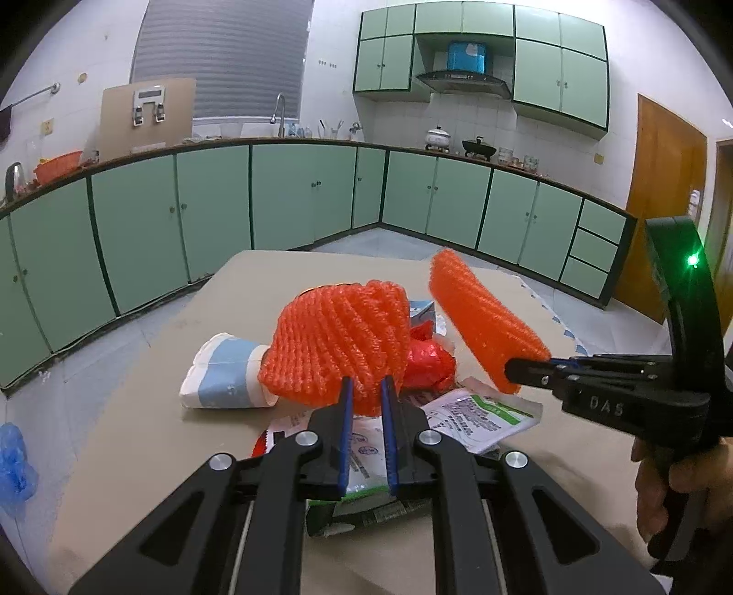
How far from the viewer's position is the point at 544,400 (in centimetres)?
24.2

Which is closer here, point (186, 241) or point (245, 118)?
point (186, 241)

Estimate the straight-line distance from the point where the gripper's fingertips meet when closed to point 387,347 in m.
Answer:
0.021

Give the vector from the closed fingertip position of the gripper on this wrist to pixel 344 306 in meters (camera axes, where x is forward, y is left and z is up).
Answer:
(0.020, 0.011, 0.037)

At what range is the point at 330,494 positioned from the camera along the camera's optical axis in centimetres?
6.5

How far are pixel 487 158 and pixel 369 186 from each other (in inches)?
41.43

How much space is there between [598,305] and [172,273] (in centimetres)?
279.9

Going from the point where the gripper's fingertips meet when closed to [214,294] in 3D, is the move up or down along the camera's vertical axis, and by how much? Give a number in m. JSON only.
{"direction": "up", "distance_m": 0.059}

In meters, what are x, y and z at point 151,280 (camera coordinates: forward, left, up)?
(1.078, 1.054, 0.154)

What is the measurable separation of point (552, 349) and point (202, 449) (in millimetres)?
405

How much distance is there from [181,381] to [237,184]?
1.381 metres

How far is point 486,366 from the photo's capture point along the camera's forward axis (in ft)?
0.601

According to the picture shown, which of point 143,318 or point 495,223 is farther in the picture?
point 495,223

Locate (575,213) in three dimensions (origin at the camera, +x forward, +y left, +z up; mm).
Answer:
(1492, -1482, 696)

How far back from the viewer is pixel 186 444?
0.170m

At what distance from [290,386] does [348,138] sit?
9.351 feet

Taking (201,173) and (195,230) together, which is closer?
(201,173)

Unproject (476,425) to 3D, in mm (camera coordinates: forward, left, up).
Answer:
(153, -68, -70)

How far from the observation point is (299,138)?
1442 mm

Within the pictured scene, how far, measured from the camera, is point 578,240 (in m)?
1.554

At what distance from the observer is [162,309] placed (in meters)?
1.143

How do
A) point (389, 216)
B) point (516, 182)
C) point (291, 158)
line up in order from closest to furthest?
1. point (291, 158)
2. point (516, 182)
3. point (389, 216)

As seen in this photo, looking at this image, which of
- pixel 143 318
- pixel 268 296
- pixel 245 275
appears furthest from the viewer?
pixel 143 318

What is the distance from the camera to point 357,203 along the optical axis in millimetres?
2151

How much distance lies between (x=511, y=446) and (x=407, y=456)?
182 mm

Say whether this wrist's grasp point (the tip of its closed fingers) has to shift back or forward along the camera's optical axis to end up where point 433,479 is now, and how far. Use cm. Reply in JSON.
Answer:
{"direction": "back", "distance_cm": 6.5}

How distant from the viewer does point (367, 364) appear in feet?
0.435
